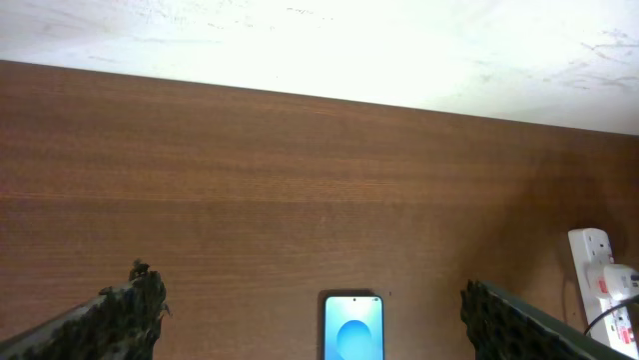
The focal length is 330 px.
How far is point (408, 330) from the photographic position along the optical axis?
0.409 meters

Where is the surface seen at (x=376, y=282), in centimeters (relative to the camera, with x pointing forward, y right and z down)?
(41.3, 7.2, 13.0)

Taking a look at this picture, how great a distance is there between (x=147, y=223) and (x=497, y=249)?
47.9cm

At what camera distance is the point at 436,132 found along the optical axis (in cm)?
51.1

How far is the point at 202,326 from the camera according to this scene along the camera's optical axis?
33.9 cm

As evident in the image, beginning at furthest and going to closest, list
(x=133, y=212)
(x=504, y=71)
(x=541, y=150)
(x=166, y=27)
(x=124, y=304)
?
(x=541, y=150) → (x=504, y=71) → (x=133, y=212) → (x=166, y=27) → (x=124, y=304)

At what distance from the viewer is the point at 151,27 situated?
1.027ft

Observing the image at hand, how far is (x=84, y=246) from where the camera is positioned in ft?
1.069

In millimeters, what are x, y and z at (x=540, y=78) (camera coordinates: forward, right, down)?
(440, 302, -140)

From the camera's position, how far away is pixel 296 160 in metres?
0.423

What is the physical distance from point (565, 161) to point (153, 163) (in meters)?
0.678

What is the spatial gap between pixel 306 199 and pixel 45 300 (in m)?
0.281

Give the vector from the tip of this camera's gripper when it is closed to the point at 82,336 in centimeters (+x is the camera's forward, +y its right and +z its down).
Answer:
(-3.2, -4.6, -0.3)

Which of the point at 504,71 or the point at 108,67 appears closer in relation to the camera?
the point at 108,67

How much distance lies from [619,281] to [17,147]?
0.777 meters

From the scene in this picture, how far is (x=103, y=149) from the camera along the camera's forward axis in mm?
355

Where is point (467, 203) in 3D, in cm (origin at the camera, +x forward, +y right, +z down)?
(49.3, 22.5, 3.5)

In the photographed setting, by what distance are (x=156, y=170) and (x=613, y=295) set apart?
641 mm

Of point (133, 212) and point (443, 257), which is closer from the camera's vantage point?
point (133, 212)

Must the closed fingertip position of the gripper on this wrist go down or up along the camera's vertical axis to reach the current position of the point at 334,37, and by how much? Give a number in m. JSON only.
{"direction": "up", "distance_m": 0.185}

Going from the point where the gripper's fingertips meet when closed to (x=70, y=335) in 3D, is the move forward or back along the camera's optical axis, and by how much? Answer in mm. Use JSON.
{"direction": "back", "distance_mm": 34}

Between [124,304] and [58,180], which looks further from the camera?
[58,180]

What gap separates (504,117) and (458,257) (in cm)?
27.0

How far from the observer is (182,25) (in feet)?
1.029

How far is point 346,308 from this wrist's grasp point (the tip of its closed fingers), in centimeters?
31.2

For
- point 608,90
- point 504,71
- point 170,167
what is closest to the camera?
point 170,167

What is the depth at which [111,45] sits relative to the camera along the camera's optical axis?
335mm
